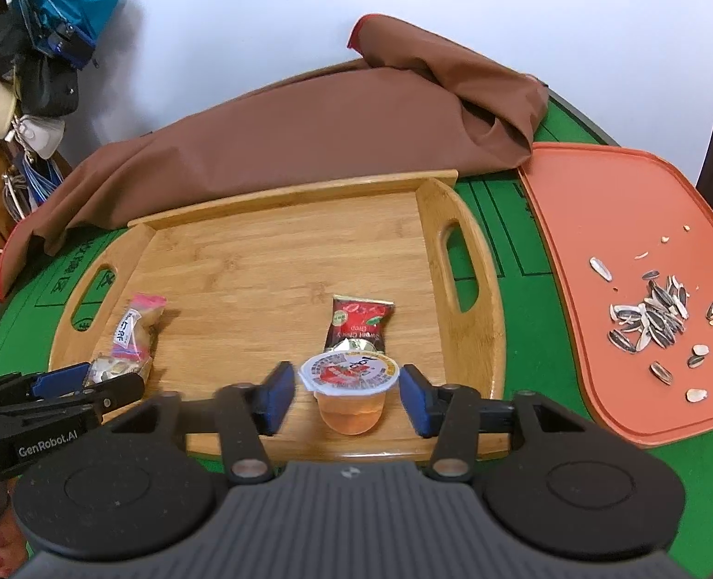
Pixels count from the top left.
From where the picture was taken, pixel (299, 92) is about 39 centimetres away.
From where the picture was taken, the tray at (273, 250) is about 29 centimetres away.
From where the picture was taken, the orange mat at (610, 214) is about 27 centimetres away.
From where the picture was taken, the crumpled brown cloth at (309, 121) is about 37 centimetres away.
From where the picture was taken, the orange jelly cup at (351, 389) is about 13 centimetres away.
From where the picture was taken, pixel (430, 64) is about 40 centimetres away.
